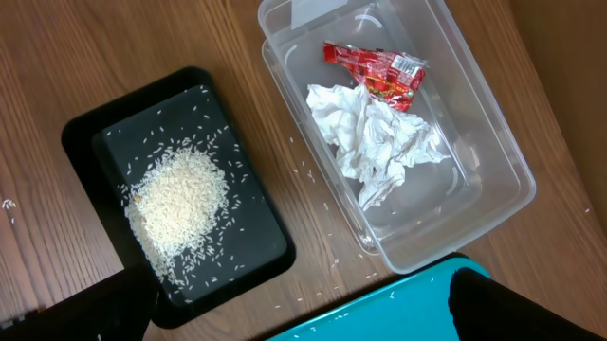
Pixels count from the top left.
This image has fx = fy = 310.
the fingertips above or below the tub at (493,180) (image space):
below
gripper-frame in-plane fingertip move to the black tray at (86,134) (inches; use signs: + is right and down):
(-10.6, 2.0)
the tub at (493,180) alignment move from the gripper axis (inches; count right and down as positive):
(9.3, 4.2)
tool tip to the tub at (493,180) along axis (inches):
10.6
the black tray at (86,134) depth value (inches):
14.8
